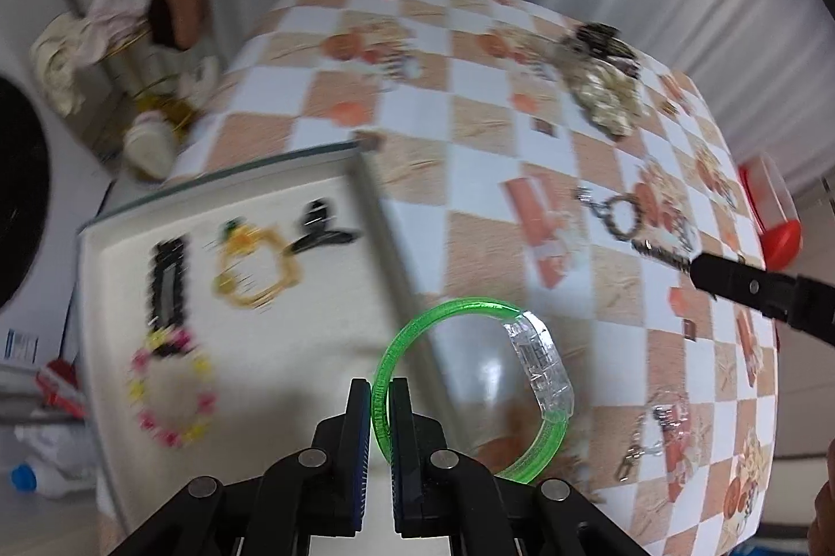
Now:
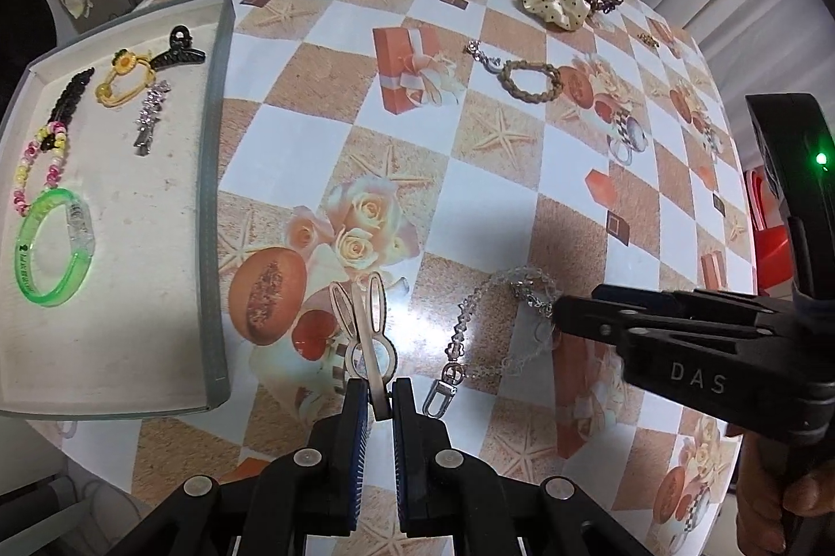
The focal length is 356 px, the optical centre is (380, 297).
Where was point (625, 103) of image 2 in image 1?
[677, 203]
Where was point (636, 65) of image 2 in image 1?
[671, 149]
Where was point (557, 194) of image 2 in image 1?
[655, 323]
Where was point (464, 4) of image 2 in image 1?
[552, 130]
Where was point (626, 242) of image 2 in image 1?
[694, 338]
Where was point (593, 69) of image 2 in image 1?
[651, 176]
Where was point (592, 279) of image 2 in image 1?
[679, 379]
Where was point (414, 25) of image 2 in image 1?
[531, 172]
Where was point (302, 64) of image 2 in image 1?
[460, 241]
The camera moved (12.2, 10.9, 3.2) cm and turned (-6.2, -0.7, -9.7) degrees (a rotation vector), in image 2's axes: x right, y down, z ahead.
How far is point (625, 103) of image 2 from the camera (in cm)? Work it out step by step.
In image 1: (677, 203)
Lens distortion: too large to triangulate
Depth by eye ≈ 24.6 cm
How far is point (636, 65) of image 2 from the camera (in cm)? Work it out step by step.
In image 1: (671, 149)
Lens distortion: too large to triangulate
Depth by eye ≈ 26.5 cm
